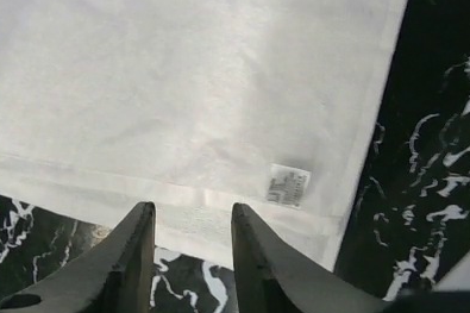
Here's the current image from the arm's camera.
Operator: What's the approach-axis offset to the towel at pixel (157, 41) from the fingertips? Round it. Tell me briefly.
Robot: Estimated 20 cm.
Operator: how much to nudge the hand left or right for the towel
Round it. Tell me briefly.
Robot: 3 cm to the left.
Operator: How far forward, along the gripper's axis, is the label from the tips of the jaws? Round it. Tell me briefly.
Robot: 11 cm or so.
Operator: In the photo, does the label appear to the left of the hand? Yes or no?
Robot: no
